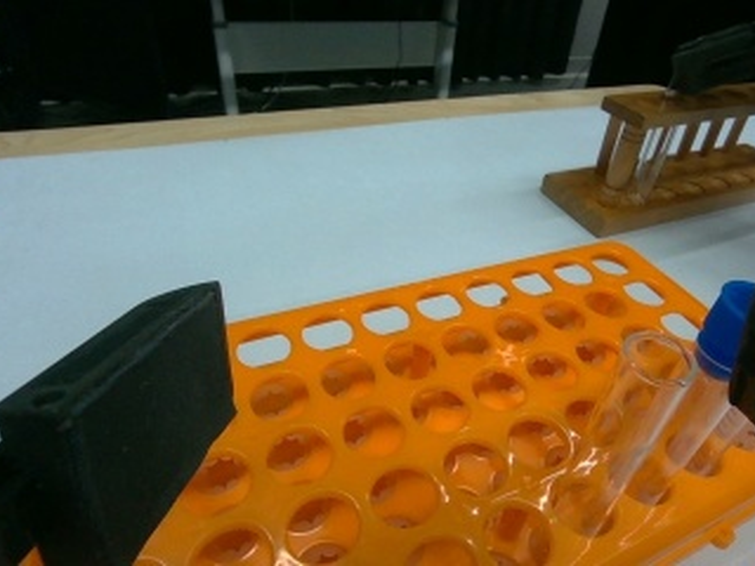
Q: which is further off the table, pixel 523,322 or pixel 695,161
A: Pixel 523,322.
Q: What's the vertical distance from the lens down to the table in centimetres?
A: About 18.3 cm.
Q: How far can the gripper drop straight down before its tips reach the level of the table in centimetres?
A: About 10.7 cm.
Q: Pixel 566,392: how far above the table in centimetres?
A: About 4.9 cm.
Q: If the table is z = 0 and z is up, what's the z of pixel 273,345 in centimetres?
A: About 3.9 cm.
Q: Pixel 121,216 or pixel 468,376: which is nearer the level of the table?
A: Pixel 121,216.
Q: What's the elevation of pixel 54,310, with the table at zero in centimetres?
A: About 0.0 cm.
